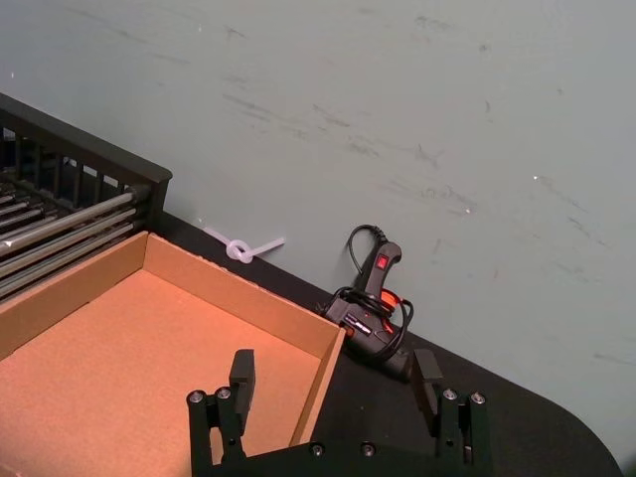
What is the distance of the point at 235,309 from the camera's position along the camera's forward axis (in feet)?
1.16

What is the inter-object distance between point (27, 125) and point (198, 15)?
0.19 meters

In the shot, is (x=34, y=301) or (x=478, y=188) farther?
(x=478, y=188)

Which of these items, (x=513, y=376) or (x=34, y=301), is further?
(x=513, y=376)

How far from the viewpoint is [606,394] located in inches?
15.55

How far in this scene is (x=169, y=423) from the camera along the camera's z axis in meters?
0.25

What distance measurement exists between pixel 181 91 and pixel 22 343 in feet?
0.92

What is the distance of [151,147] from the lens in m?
0.45

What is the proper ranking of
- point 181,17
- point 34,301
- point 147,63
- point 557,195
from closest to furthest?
1. point 34,301
2. point 557,195
3. point 181,17
4. point 147,63

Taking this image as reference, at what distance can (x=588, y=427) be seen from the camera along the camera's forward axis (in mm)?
396

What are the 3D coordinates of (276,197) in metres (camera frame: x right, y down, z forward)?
(-0.047, -0.051, 0.421)

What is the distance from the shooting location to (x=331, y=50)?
1.156 ft

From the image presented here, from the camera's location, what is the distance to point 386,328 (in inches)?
14.22

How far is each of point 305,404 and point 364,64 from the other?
0.29 meters

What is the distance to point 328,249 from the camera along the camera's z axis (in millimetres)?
425

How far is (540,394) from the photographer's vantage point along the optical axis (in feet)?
1.36

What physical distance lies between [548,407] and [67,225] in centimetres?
46.9

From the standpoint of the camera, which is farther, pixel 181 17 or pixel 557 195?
pixel 181 17

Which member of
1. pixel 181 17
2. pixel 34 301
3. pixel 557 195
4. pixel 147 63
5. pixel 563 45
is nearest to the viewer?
pixel 34 301

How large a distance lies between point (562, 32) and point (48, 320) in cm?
43.7

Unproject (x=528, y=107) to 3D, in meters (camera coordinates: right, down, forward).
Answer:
(0.173, -0.114, 0.324)

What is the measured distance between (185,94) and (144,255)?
0.586ft

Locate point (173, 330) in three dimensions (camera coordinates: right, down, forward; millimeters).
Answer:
(-119, 69, 315)
